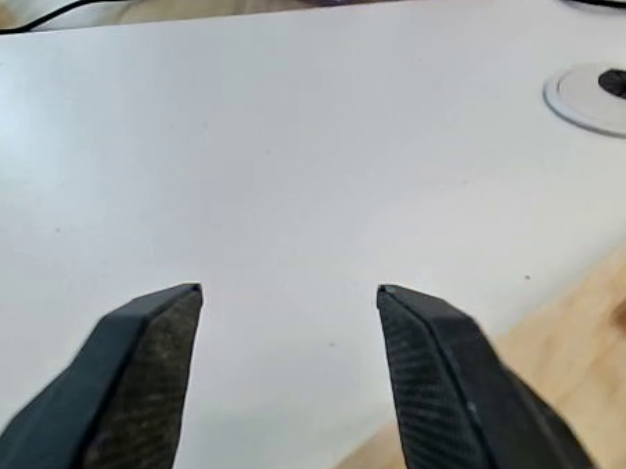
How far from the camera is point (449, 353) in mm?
67

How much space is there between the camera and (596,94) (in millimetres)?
221

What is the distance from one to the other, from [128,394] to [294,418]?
0.072 metres

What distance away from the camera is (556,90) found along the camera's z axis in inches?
8.89

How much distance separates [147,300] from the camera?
8.1 cm

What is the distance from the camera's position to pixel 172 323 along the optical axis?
7.9 cm

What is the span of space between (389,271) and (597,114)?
0.446 feet

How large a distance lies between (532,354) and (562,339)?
11 millimetres

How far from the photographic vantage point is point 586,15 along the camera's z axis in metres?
0.283

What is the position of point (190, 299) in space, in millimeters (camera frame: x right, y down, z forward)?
(-27, 14, 90)

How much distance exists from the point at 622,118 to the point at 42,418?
248mm

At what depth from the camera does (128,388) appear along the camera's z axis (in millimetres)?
60

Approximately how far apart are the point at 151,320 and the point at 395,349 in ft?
0.162

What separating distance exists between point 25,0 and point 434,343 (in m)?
0.534

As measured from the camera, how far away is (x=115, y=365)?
0.199 ft

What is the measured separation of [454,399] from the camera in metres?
0.061

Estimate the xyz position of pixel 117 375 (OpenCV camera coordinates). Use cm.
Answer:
(-2.9, 2.1, 5.9)

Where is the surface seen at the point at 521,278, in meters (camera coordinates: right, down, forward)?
(0.073, 0.016, 0.153)
